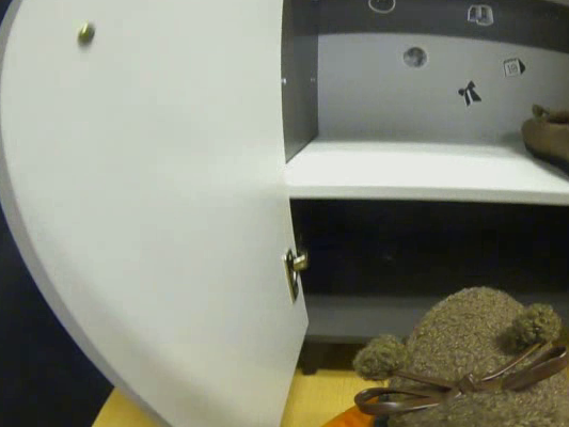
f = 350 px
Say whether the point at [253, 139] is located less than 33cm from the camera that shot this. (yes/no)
Yes
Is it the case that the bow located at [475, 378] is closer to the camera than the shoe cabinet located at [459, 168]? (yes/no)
Yes
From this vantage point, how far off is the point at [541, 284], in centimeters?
37.3cm.
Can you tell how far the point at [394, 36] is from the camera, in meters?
It's about 0.471m away.
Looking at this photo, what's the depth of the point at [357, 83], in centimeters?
The depth is 52.6cm.
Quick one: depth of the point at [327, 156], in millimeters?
About 433mm from the camera.
